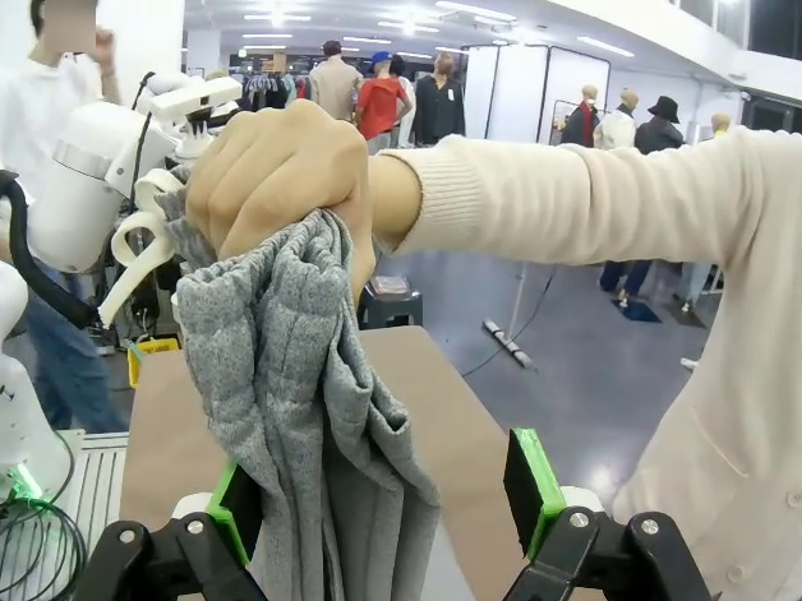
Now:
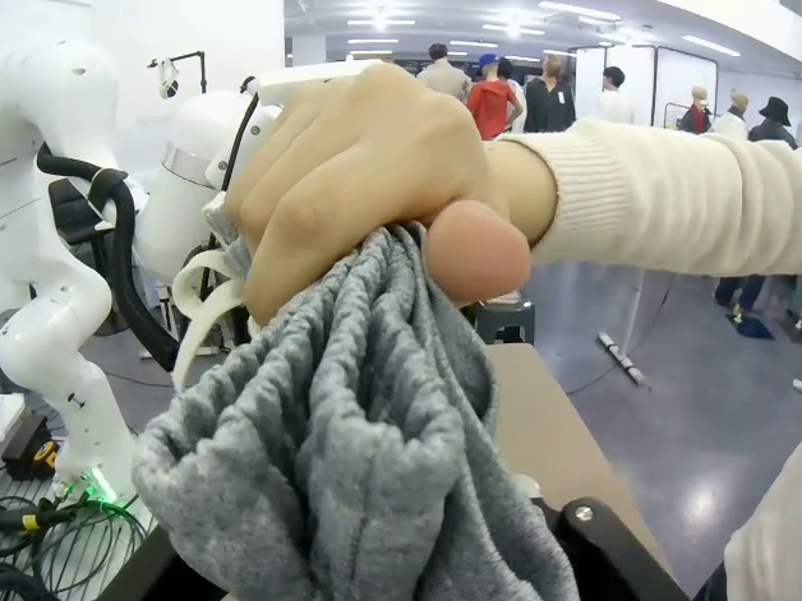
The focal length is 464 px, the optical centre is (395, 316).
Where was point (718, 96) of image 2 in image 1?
[608, 94]
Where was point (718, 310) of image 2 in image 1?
[603, 296]
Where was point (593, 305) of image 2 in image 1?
[479, 294]
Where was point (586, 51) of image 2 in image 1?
[479, 49]
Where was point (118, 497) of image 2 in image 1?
[43, 492]
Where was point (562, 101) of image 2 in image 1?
[451, 98]
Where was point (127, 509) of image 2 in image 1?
[54, 503]
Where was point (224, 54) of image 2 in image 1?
[125, 50]
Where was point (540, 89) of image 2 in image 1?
[431, 86]
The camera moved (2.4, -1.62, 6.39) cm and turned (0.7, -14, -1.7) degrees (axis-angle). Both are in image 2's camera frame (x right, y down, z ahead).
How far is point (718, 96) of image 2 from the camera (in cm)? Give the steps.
Same point in image 1: (608, 94)
Lens distortion: too large to triangulate
Estimated depth ≈ 404.9 cm
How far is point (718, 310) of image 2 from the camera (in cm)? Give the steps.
Same point in image 1: (603, 296)
Lens distortion: too large to triangulate
Estimated depth ≈ 286.4 cm
